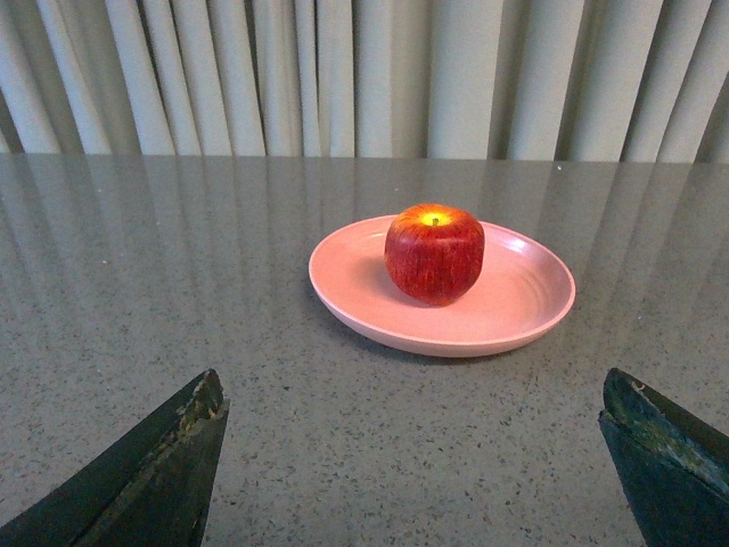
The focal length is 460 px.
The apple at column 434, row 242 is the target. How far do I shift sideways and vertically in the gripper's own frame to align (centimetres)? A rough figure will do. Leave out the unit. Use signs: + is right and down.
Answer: (4, 6)
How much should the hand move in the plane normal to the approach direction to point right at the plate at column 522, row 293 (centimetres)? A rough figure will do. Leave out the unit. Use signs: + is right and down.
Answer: (11, 11)
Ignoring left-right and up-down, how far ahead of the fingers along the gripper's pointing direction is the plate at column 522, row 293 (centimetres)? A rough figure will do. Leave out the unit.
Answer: 22
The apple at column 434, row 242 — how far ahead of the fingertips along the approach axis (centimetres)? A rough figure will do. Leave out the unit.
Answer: 19
